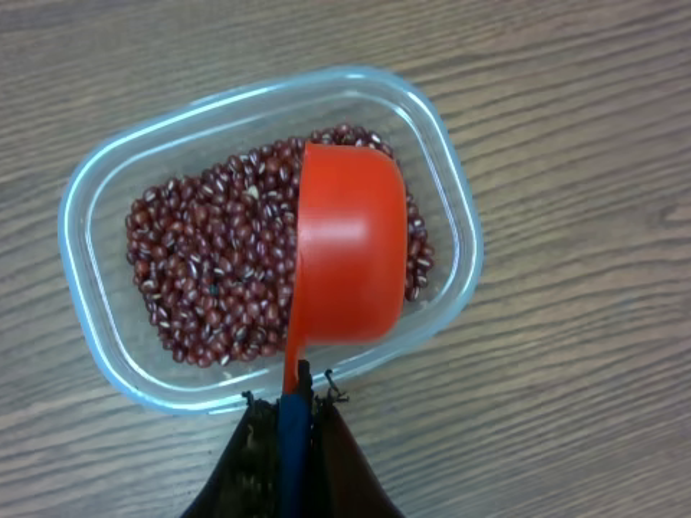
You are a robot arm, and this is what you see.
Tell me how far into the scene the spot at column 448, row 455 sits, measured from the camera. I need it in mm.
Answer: Close to 254 millimetres.
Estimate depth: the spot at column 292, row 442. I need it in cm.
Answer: Roughly 7.4 centimetres from the viewpoint.
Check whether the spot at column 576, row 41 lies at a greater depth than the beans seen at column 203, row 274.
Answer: yep
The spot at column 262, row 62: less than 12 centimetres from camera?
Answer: nope
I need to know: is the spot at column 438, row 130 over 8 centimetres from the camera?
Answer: yep
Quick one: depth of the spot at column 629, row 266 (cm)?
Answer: The depth is 27.7 centimetres.
